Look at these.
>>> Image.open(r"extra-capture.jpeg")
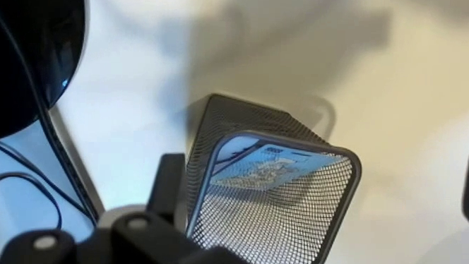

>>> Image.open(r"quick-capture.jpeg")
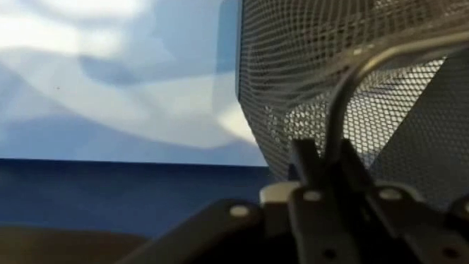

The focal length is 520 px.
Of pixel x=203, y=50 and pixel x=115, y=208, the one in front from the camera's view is pixel x=203, y=50.
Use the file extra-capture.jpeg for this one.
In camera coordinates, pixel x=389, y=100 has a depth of 433 millimeters.
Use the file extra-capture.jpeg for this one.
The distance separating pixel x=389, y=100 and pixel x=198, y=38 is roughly 171 millimeters.
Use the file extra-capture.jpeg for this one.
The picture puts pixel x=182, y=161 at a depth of 152 millimeters.
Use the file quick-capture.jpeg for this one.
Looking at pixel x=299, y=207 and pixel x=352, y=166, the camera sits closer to pixel x=299, y=207.
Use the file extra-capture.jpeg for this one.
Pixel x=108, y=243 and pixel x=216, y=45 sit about 284 millimeters from each other.
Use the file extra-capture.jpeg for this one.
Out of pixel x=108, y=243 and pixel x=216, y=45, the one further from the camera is pixel x=216, y=45.
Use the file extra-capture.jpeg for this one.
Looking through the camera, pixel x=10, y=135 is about 381 millimeters away.
